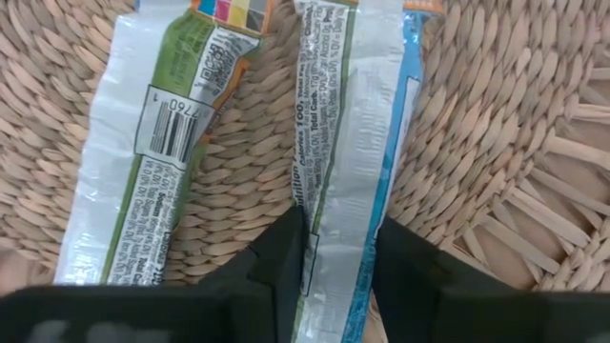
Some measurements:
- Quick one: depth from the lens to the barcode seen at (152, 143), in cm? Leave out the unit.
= 8.5
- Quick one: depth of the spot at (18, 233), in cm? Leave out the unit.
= 11.1
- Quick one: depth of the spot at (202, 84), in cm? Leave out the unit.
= 8.4
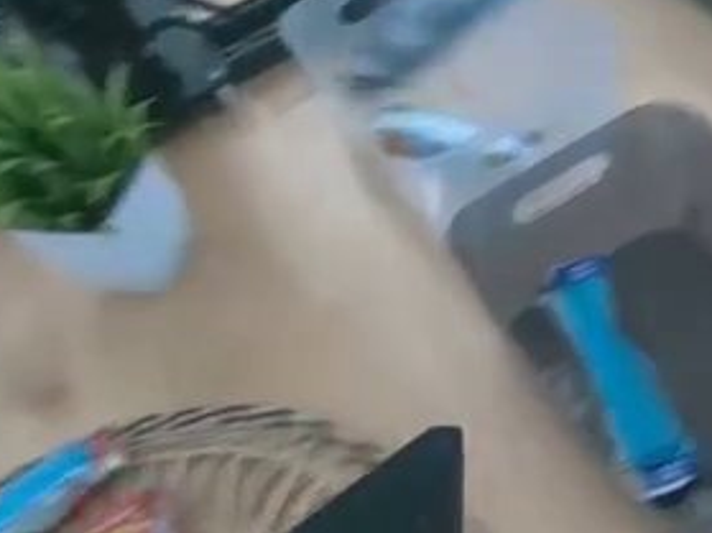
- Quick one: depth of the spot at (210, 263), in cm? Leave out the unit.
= 55.6
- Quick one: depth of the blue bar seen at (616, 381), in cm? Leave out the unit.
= 37.0
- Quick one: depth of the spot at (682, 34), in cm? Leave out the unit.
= 55.2
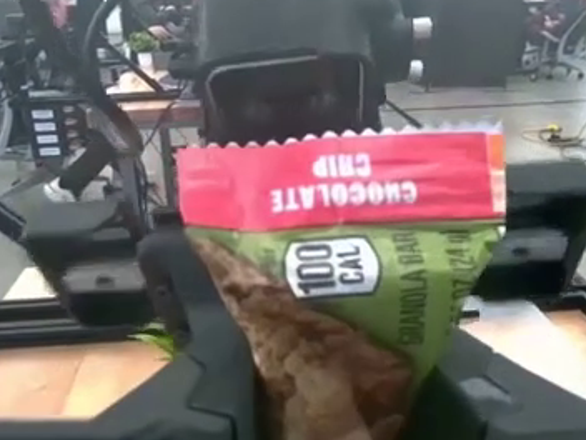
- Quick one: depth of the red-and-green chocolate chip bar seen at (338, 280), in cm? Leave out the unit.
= 6.5
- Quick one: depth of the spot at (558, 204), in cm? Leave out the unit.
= 17.5
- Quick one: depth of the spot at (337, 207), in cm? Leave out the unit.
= 6.5
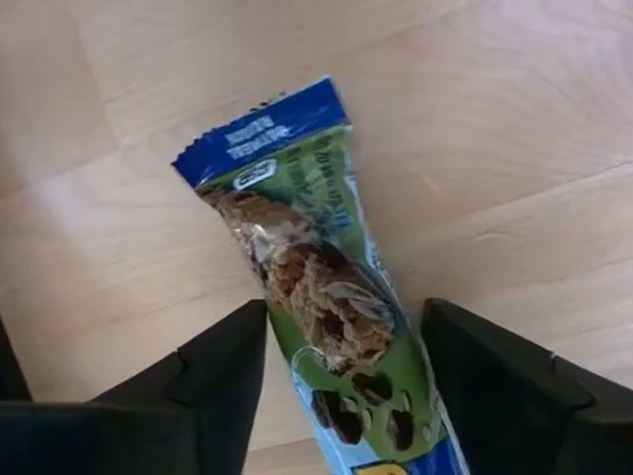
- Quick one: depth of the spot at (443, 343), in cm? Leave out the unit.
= 9.3
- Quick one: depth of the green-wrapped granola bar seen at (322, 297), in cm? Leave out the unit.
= 8.6
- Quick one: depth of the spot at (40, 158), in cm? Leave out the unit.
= 10.8
